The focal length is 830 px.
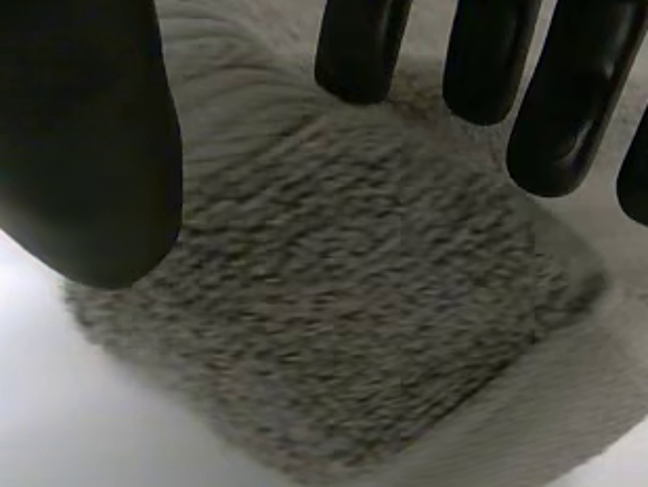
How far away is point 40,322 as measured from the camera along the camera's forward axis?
170 mm

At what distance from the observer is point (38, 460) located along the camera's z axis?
0.157 meters

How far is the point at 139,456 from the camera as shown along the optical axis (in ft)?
0.536

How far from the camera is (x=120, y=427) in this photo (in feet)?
0.541

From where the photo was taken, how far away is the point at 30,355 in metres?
0.166

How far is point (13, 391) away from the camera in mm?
162

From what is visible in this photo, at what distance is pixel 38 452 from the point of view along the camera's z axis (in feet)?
0.518
